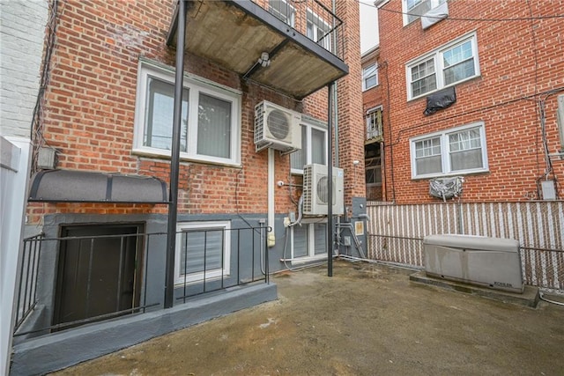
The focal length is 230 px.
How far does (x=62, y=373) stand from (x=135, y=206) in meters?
1.81

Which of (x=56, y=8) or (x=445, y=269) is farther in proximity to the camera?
(x=445, y=269)

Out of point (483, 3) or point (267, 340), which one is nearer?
point (267, 340)

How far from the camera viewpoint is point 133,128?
324 cm

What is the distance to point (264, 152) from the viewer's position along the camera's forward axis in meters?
4.57

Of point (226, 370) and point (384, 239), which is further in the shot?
point (384, 239)

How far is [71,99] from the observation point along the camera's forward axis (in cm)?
286

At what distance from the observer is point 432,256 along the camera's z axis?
4016mm

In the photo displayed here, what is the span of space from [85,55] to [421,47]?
9.50 metres

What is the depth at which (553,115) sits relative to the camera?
5312 millimetres

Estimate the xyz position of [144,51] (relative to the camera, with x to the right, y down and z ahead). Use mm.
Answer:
(-1995, -1989, 3414)

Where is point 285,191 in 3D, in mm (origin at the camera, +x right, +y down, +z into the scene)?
(83, 73, 4883)

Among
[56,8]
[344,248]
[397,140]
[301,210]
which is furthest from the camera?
[397,140]

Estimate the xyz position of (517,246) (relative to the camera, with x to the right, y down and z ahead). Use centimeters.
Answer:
(331, 82, 329)

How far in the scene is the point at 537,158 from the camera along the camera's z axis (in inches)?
216

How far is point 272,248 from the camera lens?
14.9ft

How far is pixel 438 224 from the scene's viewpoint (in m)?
5.12

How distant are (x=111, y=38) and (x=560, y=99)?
566cm

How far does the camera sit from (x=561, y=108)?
2764 millimetres

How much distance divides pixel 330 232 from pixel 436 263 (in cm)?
182

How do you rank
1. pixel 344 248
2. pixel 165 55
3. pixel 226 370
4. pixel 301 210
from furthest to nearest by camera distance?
pixel 344 248 > pixel 301 210 > pixel 165 55 > pixel 226 370

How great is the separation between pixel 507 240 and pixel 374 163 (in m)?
7.09

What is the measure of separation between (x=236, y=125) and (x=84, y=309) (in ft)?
11.2
